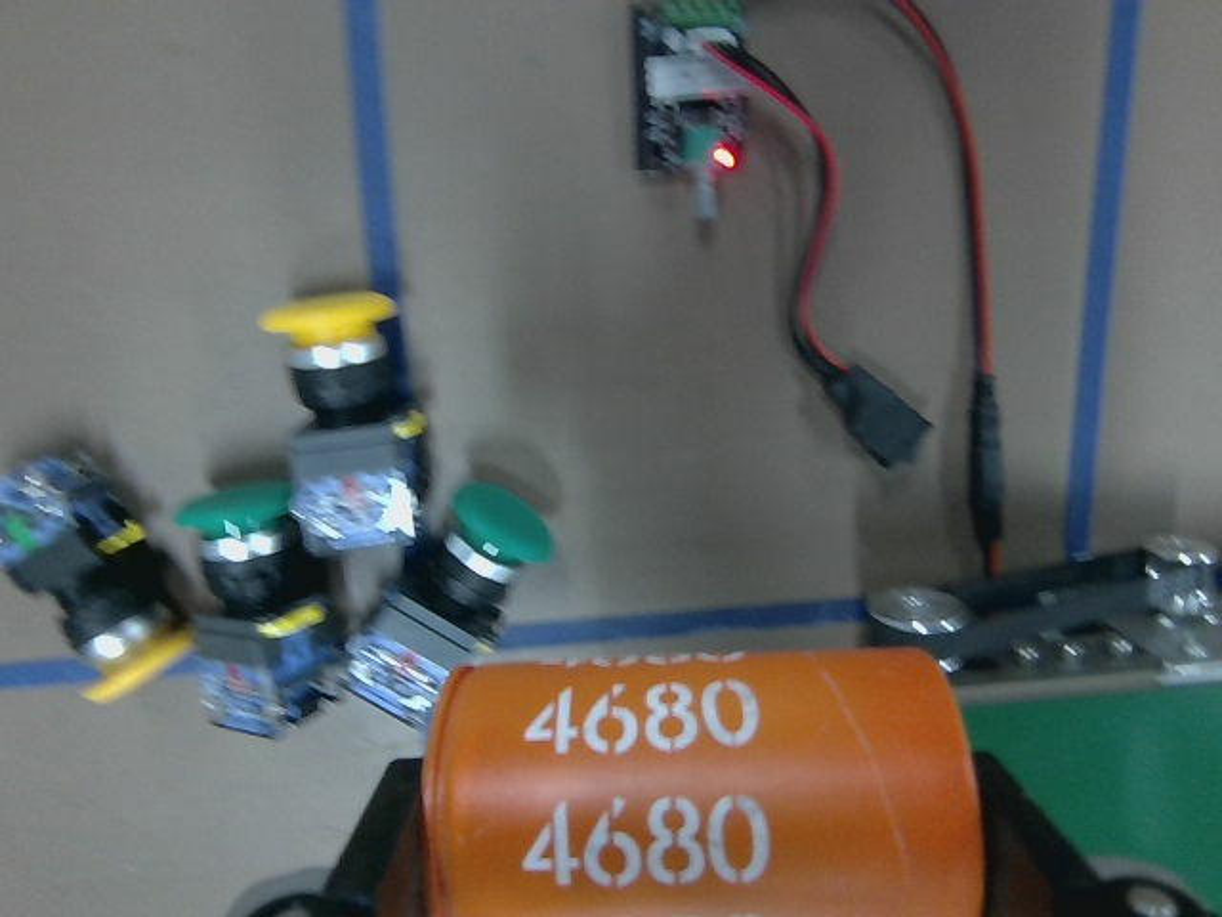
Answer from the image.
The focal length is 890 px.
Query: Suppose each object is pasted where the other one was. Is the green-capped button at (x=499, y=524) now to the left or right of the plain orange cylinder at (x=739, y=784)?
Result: right
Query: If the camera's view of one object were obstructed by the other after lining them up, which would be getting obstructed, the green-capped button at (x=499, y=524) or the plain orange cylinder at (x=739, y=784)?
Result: the green-capped button
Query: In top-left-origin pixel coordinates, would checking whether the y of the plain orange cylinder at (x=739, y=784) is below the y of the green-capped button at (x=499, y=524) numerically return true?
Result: no
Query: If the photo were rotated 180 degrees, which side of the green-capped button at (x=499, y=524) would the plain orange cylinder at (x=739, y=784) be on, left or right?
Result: left
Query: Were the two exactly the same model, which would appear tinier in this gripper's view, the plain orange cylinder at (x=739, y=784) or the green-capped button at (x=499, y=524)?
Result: the green-capped button
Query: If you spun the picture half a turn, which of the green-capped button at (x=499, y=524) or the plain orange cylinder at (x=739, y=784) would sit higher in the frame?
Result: the plain orange cylinder
